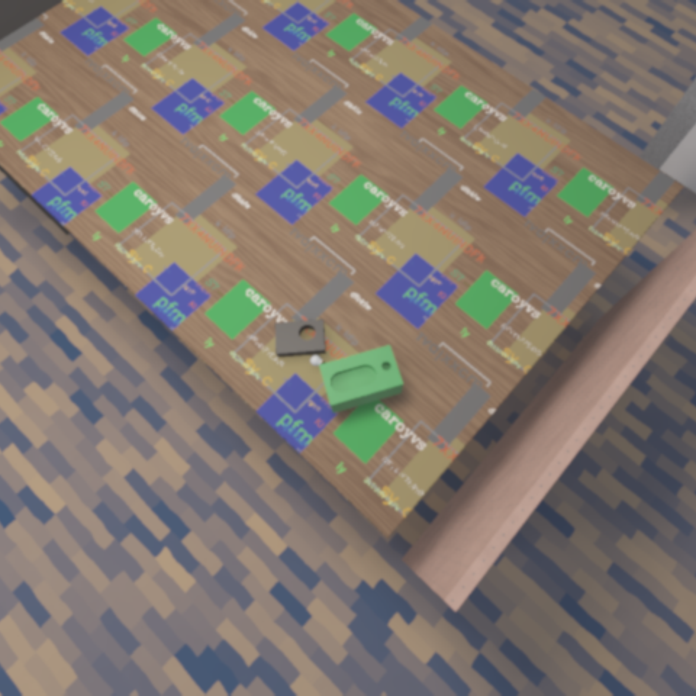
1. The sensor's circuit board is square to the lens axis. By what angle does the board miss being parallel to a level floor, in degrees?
Roughly 20°.
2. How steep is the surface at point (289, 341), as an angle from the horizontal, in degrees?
Roughly 0°.
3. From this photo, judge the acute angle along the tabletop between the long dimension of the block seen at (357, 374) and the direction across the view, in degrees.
Roughly 16°.
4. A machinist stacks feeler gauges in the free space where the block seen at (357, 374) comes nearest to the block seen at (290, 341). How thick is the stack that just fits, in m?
Roughly 0.045 metres.
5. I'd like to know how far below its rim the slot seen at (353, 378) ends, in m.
Roughly 0.015 metres.
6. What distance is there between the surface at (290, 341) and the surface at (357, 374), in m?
Roughly 0.170 metres.
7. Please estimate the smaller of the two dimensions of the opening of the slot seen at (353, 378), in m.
Roughly 0.044 metres.
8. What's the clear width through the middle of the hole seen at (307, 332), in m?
Roughly 0.036 metres.
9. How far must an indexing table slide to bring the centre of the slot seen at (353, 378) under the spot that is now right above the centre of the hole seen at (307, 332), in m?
Roughly 0.156 metres.
